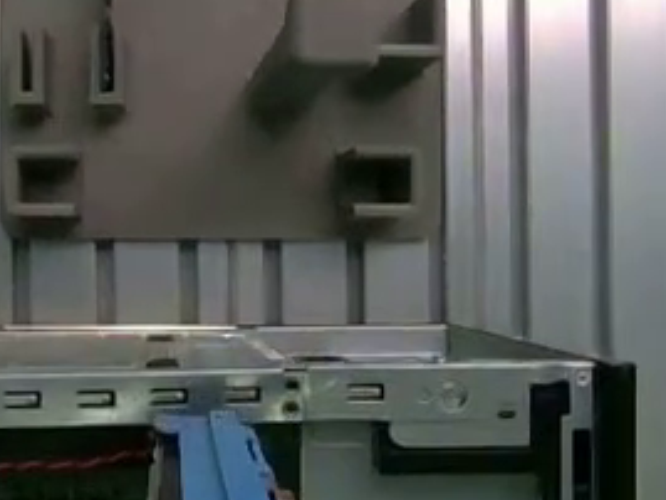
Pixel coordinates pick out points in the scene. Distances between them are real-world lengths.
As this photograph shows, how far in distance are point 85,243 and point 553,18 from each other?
248 mm

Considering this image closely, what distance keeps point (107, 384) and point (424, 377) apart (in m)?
0.096

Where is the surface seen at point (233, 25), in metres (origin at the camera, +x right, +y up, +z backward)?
(-0.047, 0.104, -0.455)

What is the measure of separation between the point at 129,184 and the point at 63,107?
0.047 metres

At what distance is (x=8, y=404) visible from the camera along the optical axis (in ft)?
0.921

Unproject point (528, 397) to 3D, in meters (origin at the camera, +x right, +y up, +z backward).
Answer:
(0.058, -0.045, -0.312)

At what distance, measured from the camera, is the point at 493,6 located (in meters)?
0.488

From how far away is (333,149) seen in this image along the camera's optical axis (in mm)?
467

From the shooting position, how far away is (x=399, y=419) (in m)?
0.305

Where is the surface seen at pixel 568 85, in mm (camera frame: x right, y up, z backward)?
(110, 79, -494)

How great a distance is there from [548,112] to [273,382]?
252 millimetres

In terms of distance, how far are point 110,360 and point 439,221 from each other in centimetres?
20.9

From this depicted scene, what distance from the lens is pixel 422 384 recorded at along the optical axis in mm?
306

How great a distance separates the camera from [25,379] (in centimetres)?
28.2

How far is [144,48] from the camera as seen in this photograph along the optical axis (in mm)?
447

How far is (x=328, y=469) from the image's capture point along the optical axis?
1.030 ft

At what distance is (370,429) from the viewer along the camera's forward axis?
0.315m
